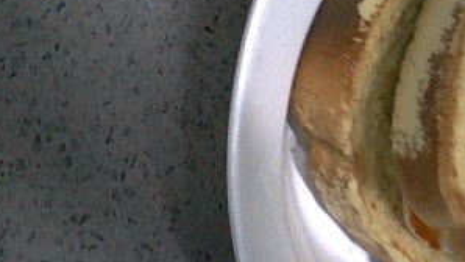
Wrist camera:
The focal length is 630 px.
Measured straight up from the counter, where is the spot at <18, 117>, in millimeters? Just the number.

0

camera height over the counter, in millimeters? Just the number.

141

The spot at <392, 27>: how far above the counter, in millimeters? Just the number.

35

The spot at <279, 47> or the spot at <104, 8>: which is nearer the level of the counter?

spot at <104, 8>

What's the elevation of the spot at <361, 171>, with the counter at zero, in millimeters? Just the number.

27

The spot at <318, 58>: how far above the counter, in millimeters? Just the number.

24

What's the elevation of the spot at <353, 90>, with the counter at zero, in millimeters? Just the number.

32

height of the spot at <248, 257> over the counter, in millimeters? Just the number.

33

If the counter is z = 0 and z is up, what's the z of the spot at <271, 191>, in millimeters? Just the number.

25

